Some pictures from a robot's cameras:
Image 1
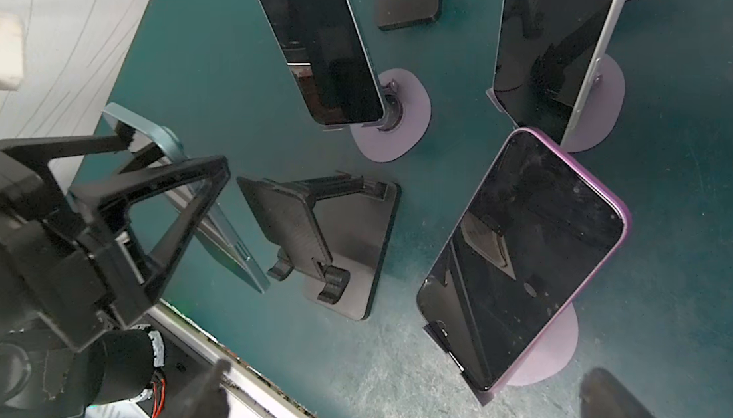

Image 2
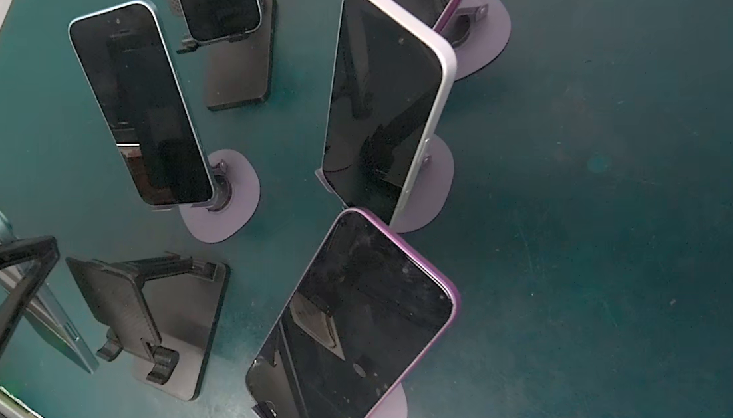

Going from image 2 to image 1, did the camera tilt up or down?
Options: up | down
down
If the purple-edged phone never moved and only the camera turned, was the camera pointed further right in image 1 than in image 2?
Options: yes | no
no
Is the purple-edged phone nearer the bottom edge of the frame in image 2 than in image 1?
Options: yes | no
yes
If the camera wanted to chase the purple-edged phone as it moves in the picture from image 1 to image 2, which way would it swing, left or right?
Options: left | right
left
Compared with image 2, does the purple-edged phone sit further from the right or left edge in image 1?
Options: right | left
left
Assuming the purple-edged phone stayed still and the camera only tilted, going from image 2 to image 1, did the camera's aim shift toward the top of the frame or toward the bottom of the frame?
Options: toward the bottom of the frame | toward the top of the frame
toward the bottom of the frame
